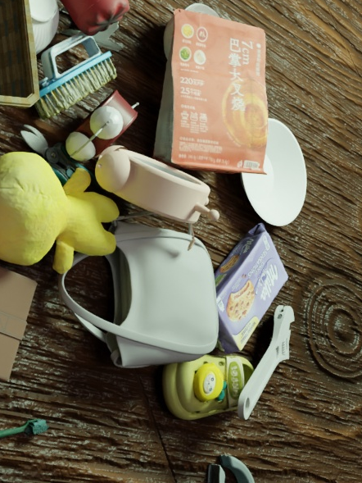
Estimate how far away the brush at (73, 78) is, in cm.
95.7
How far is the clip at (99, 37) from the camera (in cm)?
102.1
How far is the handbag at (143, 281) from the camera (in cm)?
97.6
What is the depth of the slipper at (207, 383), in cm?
104.6
